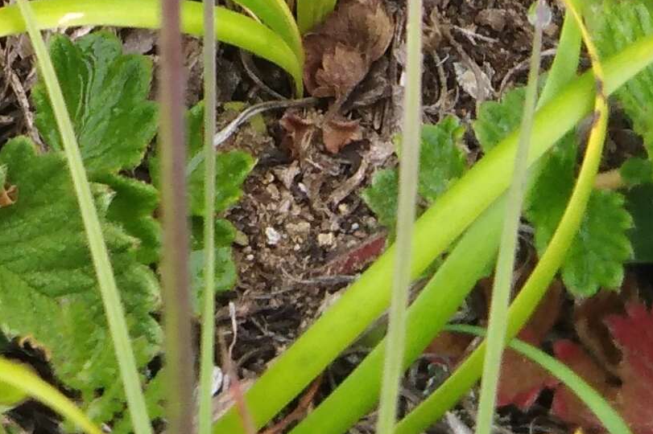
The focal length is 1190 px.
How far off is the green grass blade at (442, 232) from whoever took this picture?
That's 6.6 inches.
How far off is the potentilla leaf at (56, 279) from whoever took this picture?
That's 7.3 inches.
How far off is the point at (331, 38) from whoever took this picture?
That's 9.4 inches.
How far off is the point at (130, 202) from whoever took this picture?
That's 7.8 inches.
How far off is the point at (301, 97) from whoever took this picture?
That's 9.3 inches.
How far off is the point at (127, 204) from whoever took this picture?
That's 7.8 inches.
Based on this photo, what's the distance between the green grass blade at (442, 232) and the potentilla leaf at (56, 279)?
Straight line: 2.5 inches.
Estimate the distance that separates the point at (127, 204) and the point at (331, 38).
Best guess: 2.4 inches.
